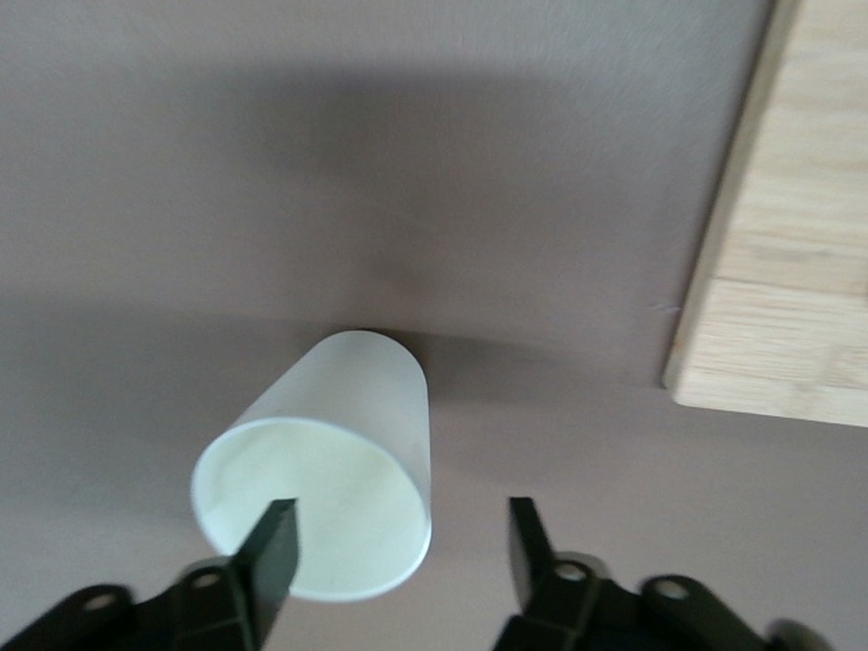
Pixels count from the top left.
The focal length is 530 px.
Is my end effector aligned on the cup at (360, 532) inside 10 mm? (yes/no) No
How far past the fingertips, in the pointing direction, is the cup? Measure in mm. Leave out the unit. 21
